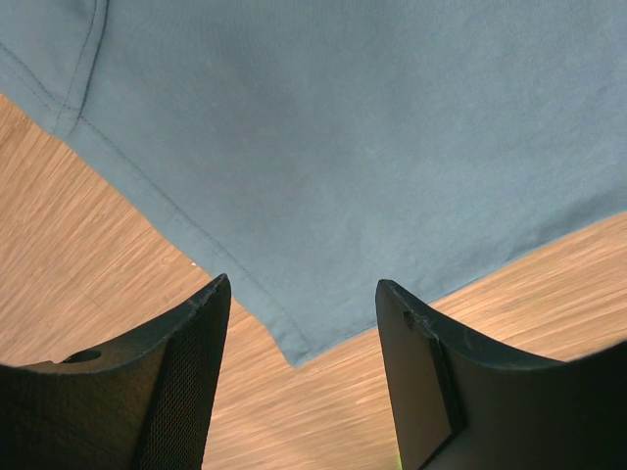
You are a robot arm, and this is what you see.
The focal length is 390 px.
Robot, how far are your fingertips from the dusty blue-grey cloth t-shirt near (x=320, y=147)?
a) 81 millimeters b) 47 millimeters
a
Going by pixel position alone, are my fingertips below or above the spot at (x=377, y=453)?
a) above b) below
a
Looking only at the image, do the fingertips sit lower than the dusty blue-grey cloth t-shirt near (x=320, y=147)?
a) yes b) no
a
